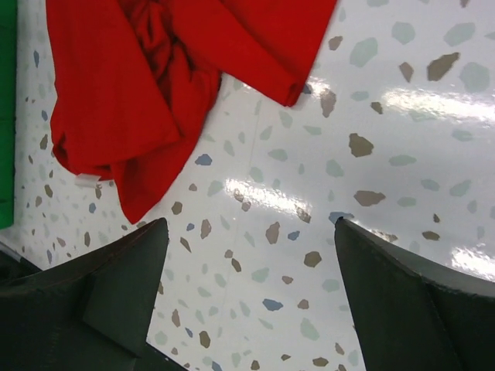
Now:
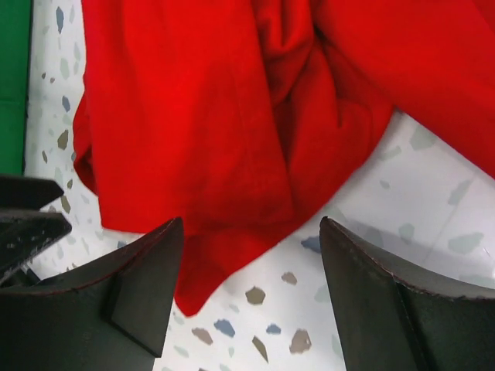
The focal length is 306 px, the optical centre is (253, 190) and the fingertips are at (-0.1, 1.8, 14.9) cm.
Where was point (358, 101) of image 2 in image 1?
[201, 70]
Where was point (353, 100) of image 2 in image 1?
[199, 70]
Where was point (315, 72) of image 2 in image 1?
[176, 58]
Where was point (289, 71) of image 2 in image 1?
[161, 58]
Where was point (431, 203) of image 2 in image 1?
[248, 117]
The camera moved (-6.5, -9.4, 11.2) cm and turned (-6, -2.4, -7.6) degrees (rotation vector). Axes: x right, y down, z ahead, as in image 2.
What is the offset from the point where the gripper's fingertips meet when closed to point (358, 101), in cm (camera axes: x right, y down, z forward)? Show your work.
In image 1: (201, 70)
Lens distortion: small
Corrected for the turn = (201, 70) rotated by (6, 2.4, 7.6) degrees = (231, 27)
Disparity in x = 231 - 358 = -127 px
Pixels from centre = 231 - 253 = -22 px
Depth = (focal length · move right - pixels from centre · move ahead) / disparity = (306 · (-6.5) - (-22) · 11.2) / (-127) = (-1989 - (-246.4)) / (-127) = -1742.6 / (-127) = 13.7 cm
Right of the camera = (x - centre x) · depth / focal length = (358 - 253) · 13.7 / 306 = 4.7 cm
Down from the camera = (y - centre y) · depth / focal length = (101 - 190) · 13.7 / 306 = -4.0 cm
From the fingertips = (right, down, depth) - fingertips = (4.7, -4.0, 13.7) - (-0.1, 1.8, 14.9) = (4.8, -5.8, -1.2) cm
Is that point where the fingertips would close? no
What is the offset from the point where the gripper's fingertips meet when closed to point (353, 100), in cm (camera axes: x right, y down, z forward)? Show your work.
In image 1: (199, 70)
Lens distortion: small
Corrected for the turn = (199, 70) rotated by (6, 2.4, 7.6) degrees = (229, 27)
Disparity in x = 229 - 353 = -124 px
Pixels from centre = 229 - 253 = -24 px
Depth = (focal length · move right - pixels from centre · move ahead) / disparity = (306 · (-6.5) - (-24) · 11.2) / (-124) = (-1989 - (-268.8)) / (-124) = -1720.2 / (-124) = 13.9 cm
Right of the camera = (x - centre x) · depth / focal length = (353 - 253) · 13.9 / 306 = 4.5 cm
Down from the camera = (y - centre y) · depth / focal length = (100 - 190) · 13.9 / 306 = -4.1 cm
From the fingertips = (right, down, depth) - fingertips = (4.5, -4.1, 13.9) - (-0.1, 1.8, 14.9) = (4.6, -5.9, -1.0) cm
Is that point where the fingertips would close? no
